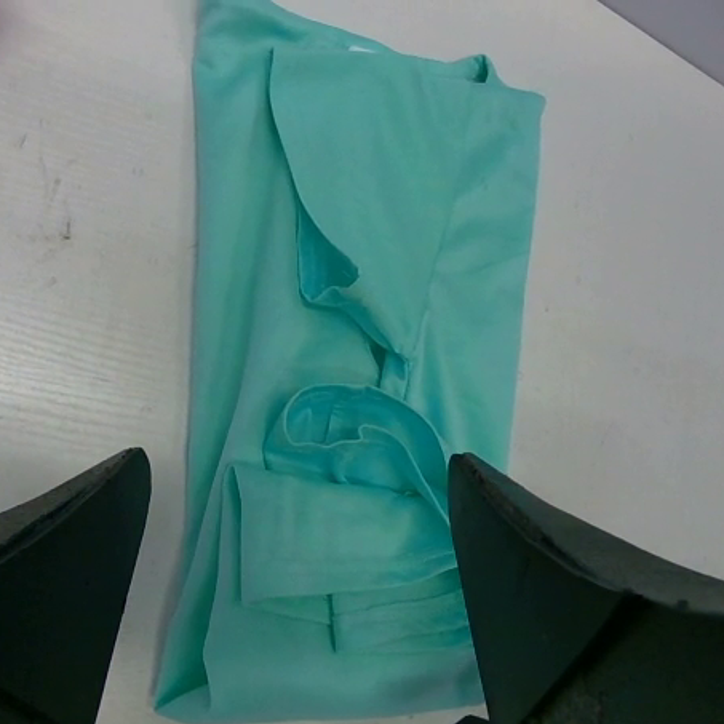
Measure the sideways offset of the teal cloth @ (368, 171) from the jaws. Measure in mm.
27 to the right
From the tips of the fingers, how far forward along the approach axis is the teal cloth @ (368, 171)? Measure in mm.
219
